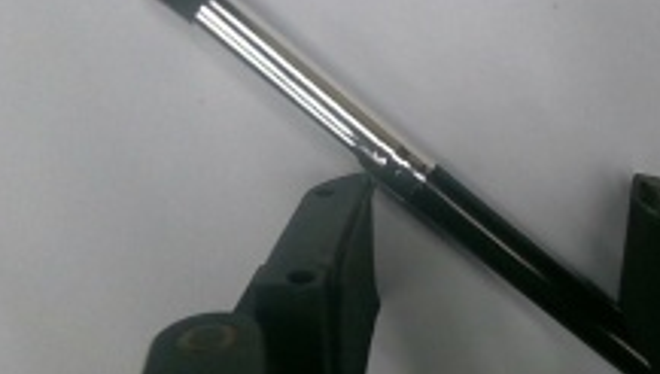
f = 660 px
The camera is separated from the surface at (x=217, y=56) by 4.2 in.
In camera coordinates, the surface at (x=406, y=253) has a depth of 4.2 in.
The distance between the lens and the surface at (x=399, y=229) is 4.2 in.
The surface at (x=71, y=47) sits 4.3 in from the camera.
